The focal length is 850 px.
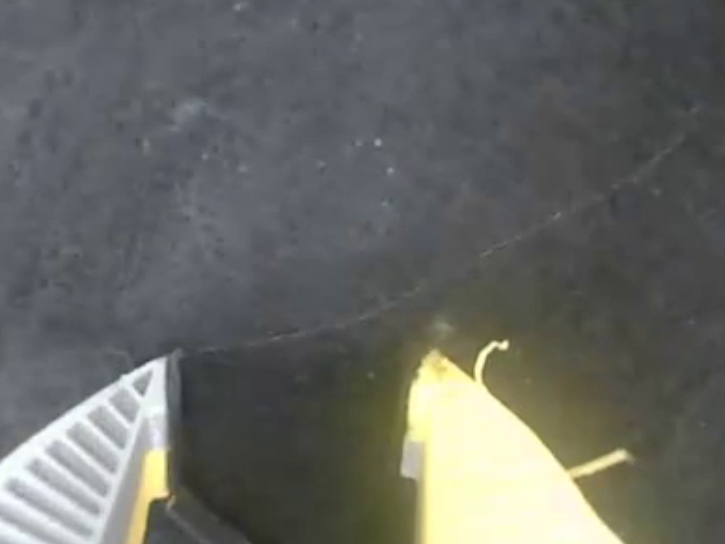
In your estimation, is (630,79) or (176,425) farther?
(630,79)

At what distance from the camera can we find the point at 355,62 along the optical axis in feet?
0.462

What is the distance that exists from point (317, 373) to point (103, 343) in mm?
37

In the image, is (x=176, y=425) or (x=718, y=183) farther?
(x=718, y=183)

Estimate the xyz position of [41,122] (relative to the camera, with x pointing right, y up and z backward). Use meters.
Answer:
(-0.053, 0.025, -0.135)

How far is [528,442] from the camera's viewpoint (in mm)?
109

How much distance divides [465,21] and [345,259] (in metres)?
0.043

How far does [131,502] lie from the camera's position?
0.102 m

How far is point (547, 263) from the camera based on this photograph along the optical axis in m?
0.147

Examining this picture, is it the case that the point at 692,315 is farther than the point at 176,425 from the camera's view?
Yes

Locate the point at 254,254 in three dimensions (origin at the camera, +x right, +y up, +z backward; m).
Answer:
(-0.018, 0.003, -0.143)

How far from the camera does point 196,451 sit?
144mm

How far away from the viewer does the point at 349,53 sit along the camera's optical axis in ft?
0.460

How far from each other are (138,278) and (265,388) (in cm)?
2.9

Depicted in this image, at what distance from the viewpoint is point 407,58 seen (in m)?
0.141

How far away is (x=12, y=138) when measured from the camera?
0.441ft

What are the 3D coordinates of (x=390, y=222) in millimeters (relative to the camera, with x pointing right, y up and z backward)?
(5, 8, -144)

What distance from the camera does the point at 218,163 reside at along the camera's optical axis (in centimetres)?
14.1

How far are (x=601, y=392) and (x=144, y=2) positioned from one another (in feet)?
0.325

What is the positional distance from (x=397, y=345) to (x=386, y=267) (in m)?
0.014

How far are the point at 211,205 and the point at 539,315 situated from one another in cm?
5.8
